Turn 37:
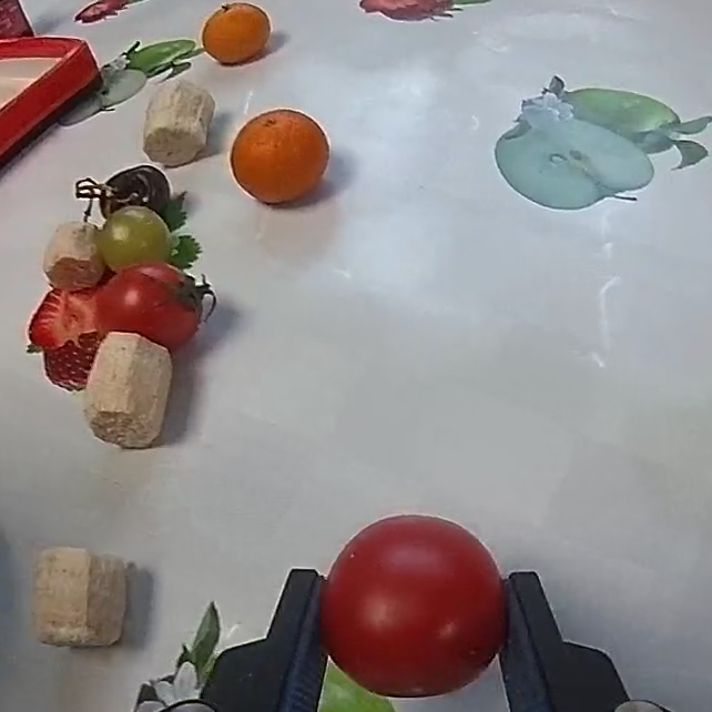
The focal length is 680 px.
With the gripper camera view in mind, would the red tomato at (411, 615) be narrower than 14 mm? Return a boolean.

false

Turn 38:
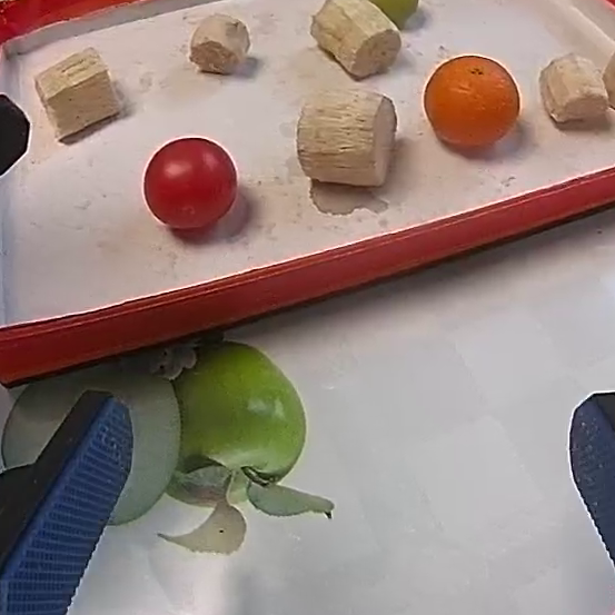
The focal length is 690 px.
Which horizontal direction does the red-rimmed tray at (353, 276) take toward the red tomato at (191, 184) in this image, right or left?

left

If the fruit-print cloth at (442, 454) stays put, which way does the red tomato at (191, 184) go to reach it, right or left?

right

